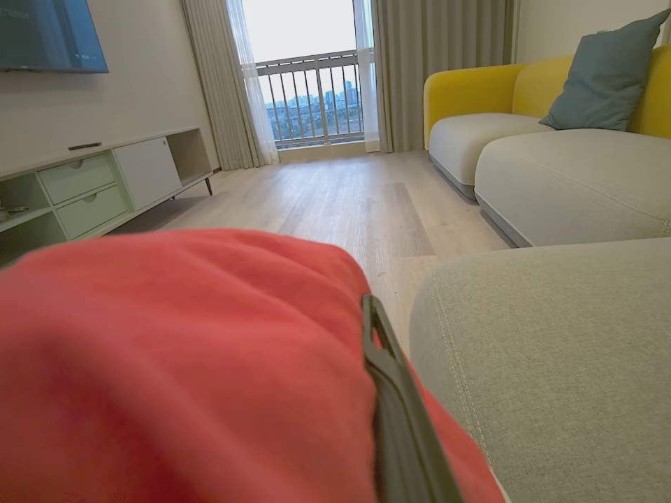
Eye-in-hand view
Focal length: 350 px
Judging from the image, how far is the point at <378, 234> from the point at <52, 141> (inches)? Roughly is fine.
Straight line: 66 in.
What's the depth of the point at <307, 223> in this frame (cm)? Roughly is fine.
The depth is 182 cm.
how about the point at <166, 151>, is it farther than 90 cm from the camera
Yes
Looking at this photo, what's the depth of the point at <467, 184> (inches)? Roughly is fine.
It's 69 in away.
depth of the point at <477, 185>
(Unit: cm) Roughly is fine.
That's 161 cm.
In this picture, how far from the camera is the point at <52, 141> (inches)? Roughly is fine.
Roughly 69 in.
